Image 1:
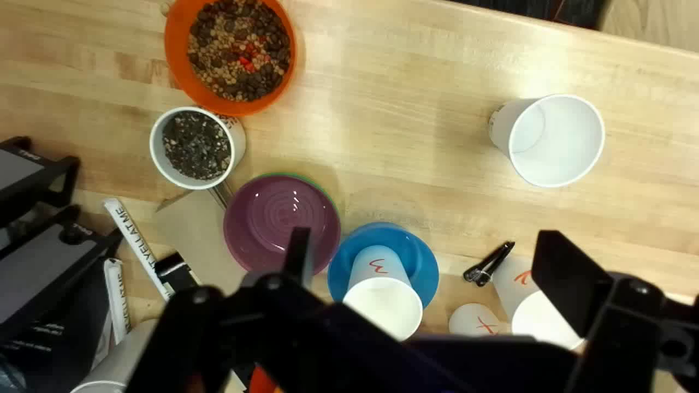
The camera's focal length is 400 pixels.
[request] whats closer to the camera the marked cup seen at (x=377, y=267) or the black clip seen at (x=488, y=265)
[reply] marked cup
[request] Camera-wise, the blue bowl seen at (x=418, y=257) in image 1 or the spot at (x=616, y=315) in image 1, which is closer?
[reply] spot at (x=616, y=315) in image 1
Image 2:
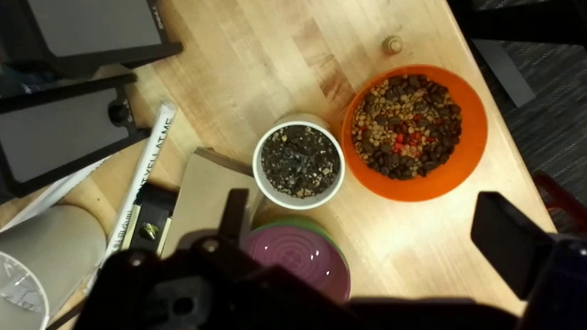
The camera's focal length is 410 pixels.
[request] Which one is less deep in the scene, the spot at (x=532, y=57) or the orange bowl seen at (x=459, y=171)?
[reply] orange bowl seen at (x=459, y=171)
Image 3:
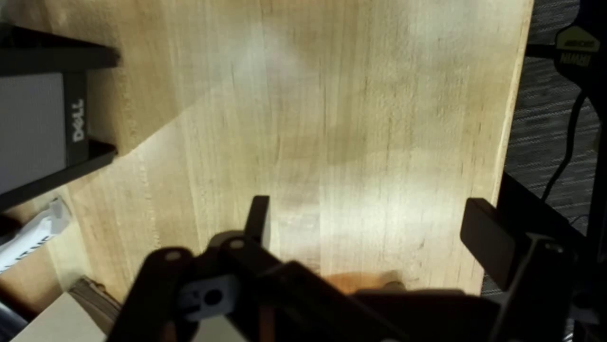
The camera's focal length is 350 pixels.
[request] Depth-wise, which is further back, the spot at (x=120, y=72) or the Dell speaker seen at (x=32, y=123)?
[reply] spot at (x=120, y=72)
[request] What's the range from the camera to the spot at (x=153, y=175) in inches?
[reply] 8.3
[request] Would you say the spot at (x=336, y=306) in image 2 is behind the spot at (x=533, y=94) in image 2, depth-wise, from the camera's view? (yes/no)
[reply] no
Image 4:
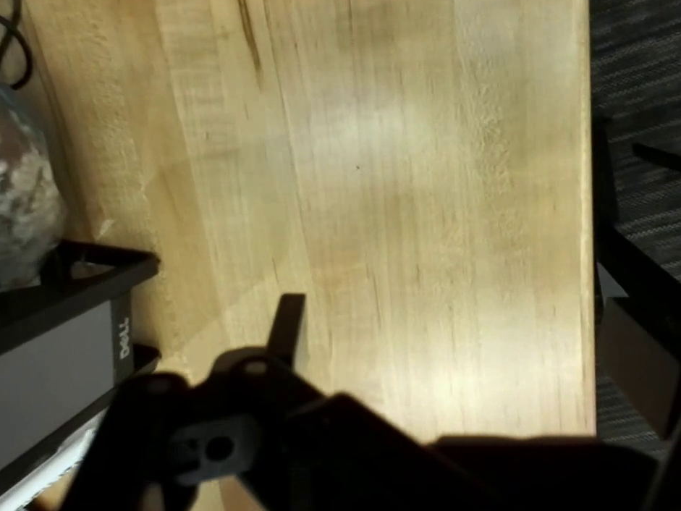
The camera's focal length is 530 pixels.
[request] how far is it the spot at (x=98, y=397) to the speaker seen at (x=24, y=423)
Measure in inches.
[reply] 1.6
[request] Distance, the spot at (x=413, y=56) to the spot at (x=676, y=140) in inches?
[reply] 45.1
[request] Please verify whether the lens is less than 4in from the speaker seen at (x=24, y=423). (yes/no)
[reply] no
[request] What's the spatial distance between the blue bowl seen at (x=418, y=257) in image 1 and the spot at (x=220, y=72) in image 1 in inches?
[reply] 11.3
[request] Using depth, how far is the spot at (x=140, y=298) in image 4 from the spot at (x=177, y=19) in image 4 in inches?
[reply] 5.6
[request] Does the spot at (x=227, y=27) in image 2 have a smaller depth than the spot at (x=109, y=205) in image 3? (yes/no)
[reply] no
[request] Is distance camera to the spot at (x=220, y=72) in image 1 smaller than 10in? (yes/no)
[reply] no
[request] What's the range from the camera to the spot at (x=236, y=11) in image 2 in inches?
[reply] 14.6
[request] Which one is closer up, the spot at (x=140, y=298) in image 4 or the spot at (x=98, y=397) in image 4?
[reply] spot at (x=98, y=397) in image 4
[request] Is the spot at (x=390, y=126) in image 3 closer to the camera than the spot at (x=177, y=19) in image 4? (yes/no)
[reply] yes
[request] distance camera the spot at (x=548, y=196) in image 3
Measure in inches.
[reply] 44.9
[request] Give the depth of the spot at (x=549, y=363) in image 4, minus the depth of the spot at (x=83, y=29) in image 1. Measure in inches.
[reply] -5.5
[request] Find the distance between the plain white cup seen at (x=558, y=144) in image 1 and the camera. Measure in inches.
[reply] 15.6
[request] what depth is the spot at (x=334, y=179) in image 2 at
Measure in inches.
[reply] 14.8
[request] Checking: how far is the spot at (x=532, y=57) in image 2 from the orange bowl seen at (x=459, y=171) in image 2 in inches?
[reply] 47.5
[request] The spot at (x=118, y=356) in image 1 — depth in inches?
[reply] 17.5
